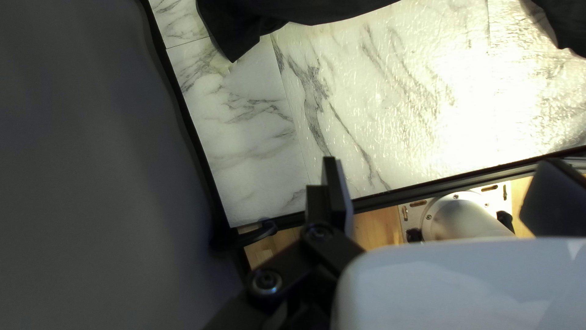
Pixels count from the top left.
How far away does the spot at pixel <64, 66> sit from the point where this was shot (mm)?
Somewhere near 327 millimeters.
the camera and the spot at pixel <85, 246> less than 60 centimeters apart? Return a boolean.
true
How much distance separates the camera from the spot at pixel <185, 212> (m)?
Maybe 0.497 meters.
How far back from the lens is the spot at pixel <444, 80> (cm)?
50.4 centimeters or so.
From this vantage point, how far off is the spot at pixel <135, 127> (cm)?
Roughly 41.5 centimeters from the viewpoint.
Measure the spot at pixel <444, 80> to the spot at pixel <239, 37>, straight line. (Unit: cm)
30.8 centimeters or so.
